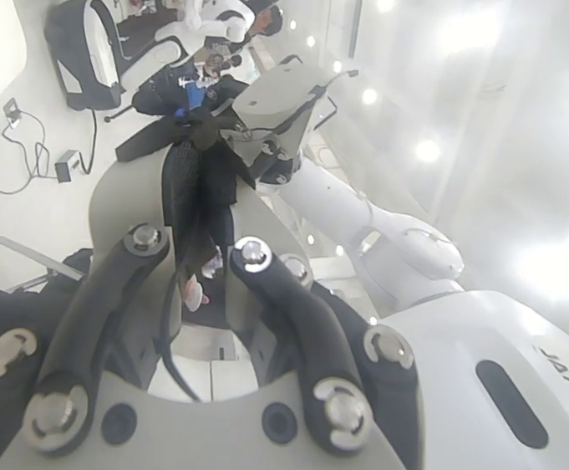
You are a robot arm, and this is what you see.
Along the viewing direction, how far away is the spot at 115,75? Tell me briefly. -> 2.16 meters from the camera.
Which is nearer in depth, the spot at 536,285 or the spot at 16,373? Tell me briefly. -> The spot at 16,373, it seems.
Less than 6 meters from the camera: is that where the spot at 111,140 is? (Y/N) -> Y
